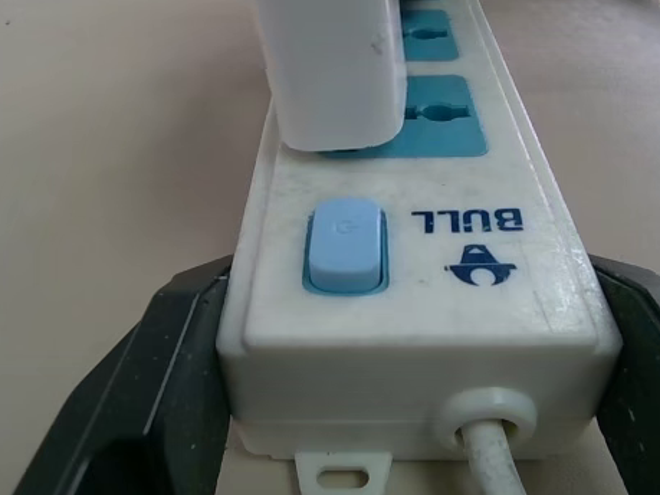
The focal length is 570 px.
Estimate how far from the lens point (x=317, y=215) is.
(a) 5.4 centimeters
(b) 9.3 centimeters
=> b
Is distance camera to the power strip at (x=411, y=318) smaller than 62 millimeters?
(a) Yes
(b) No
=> b
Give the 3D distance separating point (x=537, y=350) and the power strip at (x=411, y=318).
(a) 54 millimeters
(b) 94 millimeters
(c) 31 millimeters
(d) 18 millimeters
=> d
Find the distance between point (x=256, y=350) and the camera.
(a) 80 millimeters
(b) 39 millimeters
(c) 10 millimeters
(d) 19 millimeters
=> a
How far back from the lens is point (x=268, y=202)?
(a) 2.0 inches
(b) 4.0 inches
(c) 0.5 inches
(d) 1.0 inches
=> b
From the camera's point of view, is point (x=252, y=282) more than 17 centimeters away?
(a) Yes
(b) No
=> b
